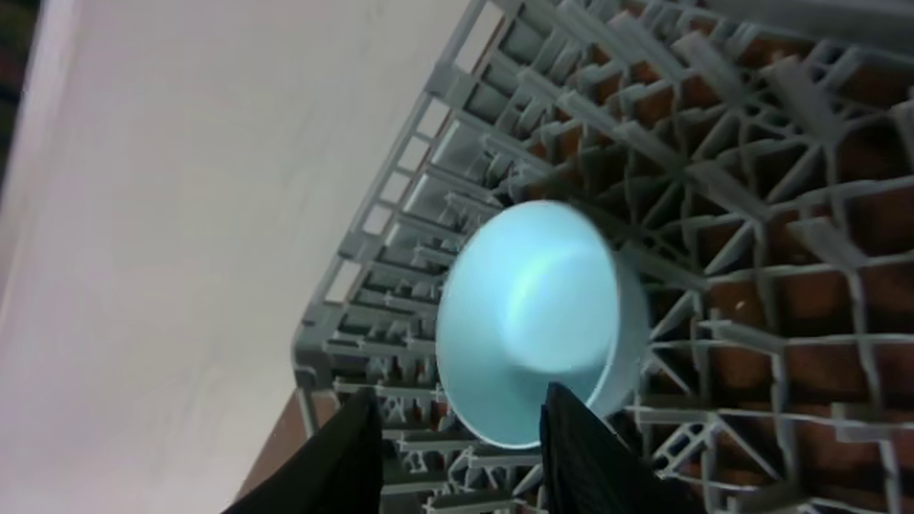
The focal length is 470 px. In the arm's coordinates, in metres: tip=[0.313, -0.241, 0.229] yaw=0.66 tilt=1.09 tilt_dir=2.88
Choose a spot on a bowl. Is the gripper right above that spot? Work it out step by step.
Bowl: at (536, 321)
Spot straight below the gripper: (796, 428)
Error right in the picture ≈ -0.096 m
Error up in the picture ≈ 0.059 m
Picture right, in the arm's axes = (cos(yaw), sin(yaw)) = (cos(0.66), sin(0.66)) = (0.790, 0.613)
Picture up, in the arm's axes = (-sin(yaw), cos(yaw)) = (-0.613, 0.790)
Move = error right · picture right + error up · picture up = -0.096 · (0.790, 0.613) + 0.059 · (-0.613, 0.790) = (-0.112, -0.012) m
Target = tip + move = (0.313, -0.241) + (-0.112, -0.012) = (0.201, -0.253) m
Length of the move = √((-0.112)² + (-0.012)²) = 0.113 m
Lined up (within 0.02 m)? 0.113 ≥ 0.02, so no
